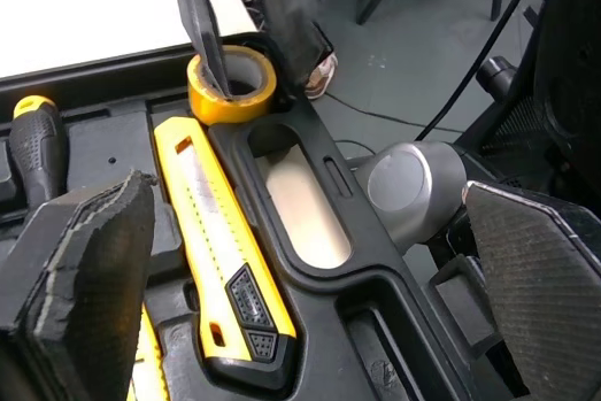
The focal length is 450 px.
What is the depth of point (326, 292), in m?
0.195
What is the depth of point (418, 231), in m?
0.398
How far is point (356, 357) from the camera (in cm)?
18.3
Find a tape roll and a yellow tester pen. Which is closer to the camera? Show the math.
Tape roll: at (253, 81), depth ≈ 24.5 cm
Yellow tester pen: at (248, 332), depth ≈ 17.9 cm
Depths: 17.9 < 24.5
Answer: yellow tester pen
